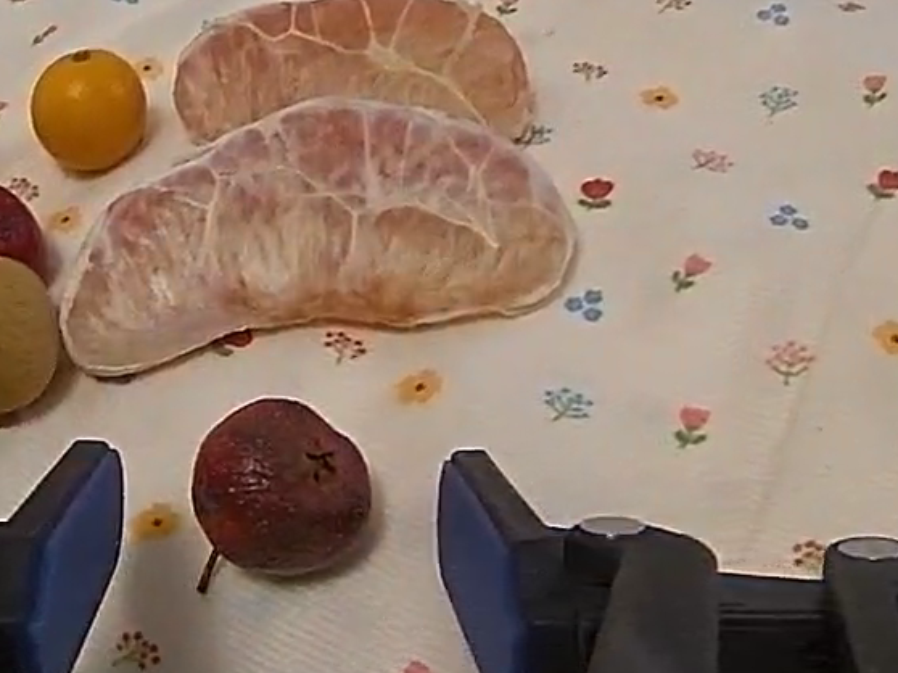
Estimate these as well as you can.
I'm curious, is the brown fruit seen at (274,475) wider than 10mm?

Yes.

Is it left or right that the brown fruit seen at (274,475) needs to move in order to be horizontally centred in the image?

Right.

